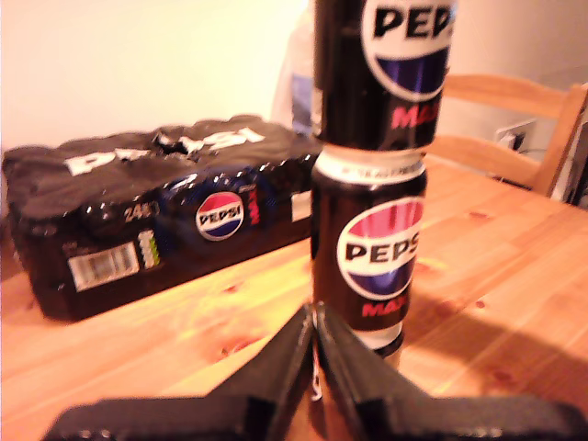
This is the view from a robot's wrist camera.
Query: distance pixel column 202, row 16 and pixel column 550, row 80
Give it in centimeters.
Result: 138.0
Query: How far is pixel column 80, row 61 from me, looking through this camera, in centimeters?
Result: 59.4
Query: What depth does the camera see pixel column 550, row 80 at, in centimeters?
Result: 152.0
Query: closest to cam between pixel column 357, row 116 and pixel column 170, row 333?
Result: pixel column 357, row 116
